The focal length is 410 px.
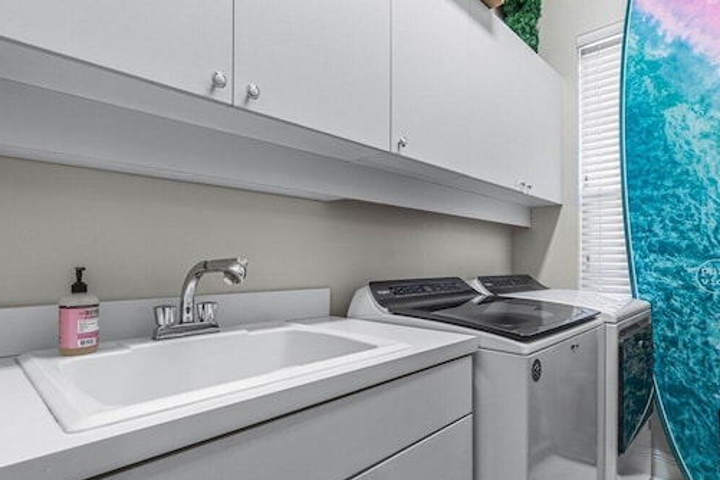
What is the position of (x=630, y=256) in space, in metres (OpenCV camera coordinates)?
(1.51, 0.09, 2.17)

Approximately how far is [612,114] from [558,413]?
79.5 inches

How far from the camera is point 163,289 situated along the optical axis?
130 cm

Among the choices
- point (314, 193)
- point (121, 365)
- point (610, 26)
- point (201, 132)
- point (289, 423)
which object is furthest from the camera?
point (610, 26)

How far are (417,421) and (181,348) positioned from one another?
66 centimetres

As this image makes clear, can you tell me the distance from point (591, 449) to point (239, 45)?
5.80 ft

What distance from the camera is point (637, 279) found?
2.14 metres

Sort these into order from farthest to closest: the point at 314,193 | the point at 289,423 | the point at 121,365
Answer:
the point at 314,193 → the point at 121,365 → the point at 289,423

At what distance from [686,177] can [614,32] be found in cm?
103

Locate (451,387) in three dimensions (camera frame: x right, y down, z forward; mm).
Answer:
(258, 410, 1106)

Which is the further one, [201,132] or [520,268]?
[520,268]

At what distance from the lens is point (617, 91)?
244 centimetres

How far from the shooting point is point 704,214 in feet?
6.42

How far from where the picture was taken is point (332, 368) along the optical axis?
86 cm

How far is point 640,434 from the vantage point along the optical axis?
1.78m

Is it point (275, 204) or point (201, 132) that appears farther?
point (275, 204)

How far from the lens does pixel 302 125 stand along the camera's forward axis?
117 cm

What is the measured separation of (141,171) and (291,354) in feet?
2.27

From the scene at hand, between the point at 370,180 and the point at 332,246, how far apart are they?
0.32 m

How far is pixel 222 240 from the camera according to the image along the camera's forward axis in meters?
1.43

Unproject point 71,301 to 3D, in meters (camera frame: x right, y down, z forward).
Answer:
(-0.66, 0.14, 1.01)

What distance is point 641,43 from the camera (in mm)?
2198

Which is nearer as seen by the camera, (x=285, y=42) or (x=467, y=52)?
(x=285, y=42)
